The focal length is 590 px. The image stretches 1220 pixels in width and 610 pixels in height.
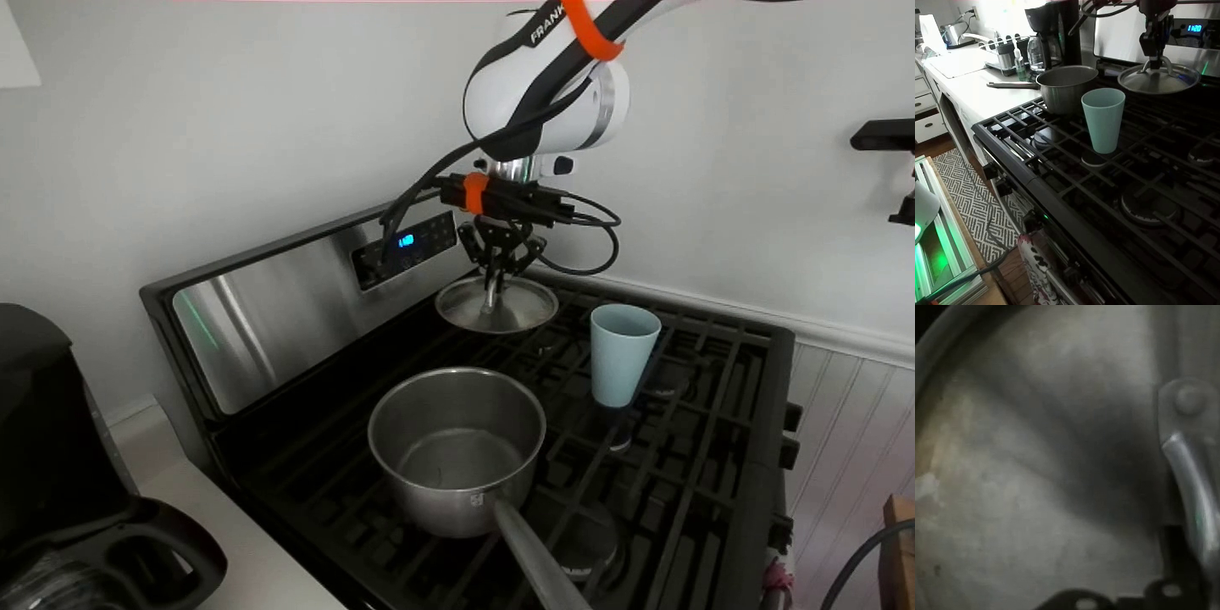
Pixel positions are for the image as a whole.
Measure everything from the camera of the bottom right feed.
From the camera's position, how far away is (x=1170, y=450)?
174 millimetres

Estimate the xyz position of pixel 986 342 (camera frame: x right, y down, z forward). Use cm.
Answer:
(-2.3, -3.3, 17.6)

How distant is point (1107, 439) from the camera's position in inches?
7.19

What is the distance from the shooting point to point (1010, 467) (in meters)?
0.185

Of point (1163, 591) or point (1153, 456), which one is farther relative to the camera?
point (1153, 456)

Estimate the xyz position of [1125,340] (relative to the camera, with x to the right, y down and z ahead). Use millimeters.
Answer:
(17, -34, 176)

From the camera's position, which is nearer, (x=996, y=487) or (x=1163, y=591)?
(x=1163, y=591)

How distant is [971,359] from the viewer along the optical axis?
6.96 inches

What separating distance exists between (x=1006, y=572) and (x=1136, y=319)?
9.0 cm

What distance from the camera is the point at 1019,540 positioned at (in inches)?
7.52

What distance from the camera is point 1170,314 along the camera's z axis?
175 millimetres

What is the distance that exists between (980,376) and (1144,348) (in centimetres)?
4.9

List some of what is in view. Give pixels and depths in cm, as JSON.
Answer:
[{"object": "lid", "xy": [1126, 451], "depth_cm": 18.3}]

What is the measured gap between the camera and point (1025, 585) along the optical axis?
19.5cm

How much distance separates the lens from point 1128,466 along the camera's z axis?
184mm

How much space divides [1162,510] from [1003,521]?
0.051 metres

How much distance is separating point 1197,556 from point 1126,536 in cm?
4.1
